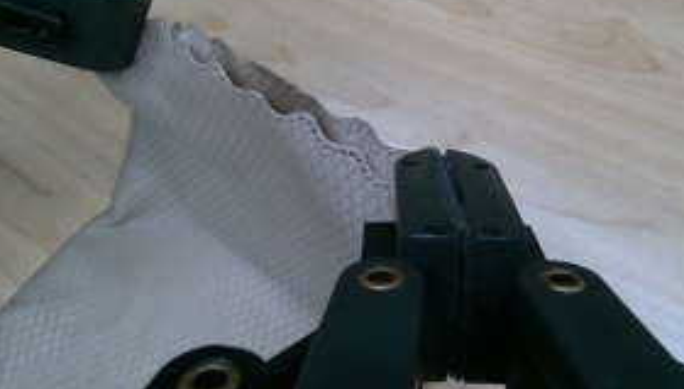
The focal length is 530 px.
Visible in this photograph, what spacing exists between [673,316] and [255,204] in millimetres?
124

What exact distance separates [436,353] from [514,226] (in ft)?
0.07

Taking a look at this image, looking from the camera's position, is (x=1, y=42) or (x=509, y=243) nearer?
(x=509, y=243)

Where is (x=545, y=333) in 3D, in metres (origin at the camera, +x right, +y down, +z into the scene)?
(0.025, 0.017, 0.062)

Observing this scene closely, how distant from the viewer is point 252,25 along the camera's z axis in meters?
0.23

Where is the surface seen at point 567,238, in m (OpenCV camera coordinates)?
(0.071, 0.014, 0.160)

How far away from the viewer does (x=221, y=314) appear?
168mm

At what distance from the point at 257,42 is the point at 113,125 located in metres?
0.07

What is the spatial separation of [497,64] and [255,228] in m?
0.11

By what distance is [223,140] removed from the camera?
0.14m

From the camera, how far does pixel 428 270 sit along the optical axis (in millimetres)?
79

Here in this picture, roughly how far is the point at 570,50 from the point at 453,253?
0.15 m

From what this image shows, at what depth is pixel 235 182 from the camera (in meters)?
0.15

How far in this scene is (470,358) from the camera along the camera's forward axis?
0.262ft

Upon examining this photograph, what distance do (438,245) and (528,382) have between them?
0.02 meters

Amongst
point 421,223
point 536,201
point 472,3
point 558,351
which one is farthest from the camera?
point 472,3

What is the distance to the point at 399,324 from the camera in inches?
2.48

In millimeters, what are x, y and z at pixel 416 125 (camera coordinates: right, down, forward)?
(27, -25, 190)

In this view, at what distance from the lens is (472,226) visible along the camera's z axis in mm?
79

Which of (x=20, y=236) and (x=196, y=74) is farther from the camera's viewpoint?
(x=20, y=236)

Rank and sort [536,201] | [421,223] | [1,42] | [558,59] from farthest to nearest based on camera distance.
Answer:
1. [558,59]
2. [536,201]
3. [1,42]
4. [421,223]

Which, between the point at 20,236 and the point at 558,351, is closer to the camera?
the point at 558,351

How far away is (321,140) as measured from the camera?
0.12 m
